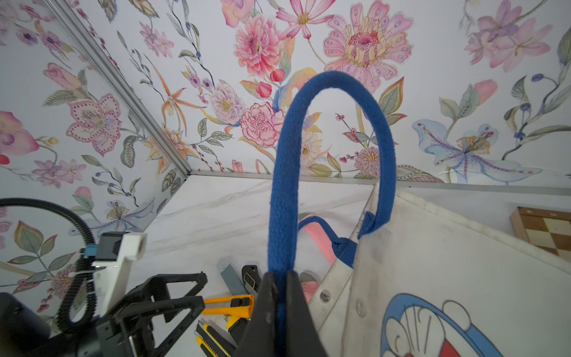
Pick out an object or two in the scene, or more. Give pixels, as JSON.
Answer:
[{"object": "blue cartoon cat", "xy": [432, 324]}]

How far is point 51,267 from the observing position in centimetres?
52.2

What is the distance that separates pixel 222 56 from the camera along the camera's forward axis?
48.6 centimetres

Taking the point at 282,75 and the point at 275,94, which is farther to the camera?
the point at 275,94

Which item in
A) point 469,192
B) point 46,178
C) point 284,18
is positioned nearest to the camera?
point 284,18

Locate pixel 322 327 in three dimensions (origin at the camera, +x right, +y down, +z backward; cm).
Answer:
(3.2, 10.5, -14.3)

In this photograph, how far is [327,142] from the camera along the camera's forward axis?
0.525 meters

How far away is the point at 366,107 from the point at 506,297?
6.86 inches

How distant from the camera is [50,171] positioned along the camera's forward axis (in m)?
0.519

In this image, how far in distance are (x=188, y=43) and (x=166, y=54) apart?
0.094 metres

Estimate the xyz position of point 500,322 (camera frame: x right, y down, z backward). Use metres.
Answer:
(0.161, 0.102, -0.145)

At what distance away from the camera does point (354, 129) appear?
0.479 metres

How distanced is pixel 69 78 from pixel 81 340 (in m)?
0.629

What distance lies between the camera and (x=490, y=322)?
0.476ft

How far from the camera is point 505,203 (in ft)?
1.247

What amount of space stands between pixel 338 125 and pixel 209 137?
430 millimetres

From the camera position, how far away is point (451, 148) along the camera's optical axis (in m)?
0.429

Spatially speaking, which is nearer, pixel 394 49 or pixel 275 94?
pixel 394 49
